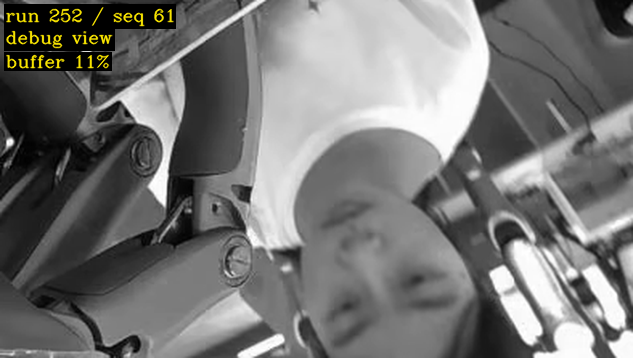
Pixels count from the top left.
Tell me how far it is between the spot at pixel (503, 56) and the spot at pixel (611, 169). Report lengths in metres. 0.57 meters or so.
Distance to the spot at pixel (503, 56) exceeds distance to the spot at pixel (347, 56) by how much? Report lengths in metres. 2.04 meters farther.
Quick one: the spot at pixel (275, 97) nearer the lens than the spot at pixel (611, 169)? yep
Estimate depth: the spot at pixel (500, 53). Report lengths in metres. About 2.76 meters.
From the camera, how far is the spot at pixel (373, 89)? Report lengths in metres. About 0.70 meters from the camera.
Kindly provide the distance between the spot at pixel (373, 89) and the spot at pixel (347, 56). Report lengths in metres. The distance is about 0.04 meters.
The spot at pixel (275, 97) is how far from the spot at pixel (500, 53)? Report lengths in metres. Close to 2.19 meters.
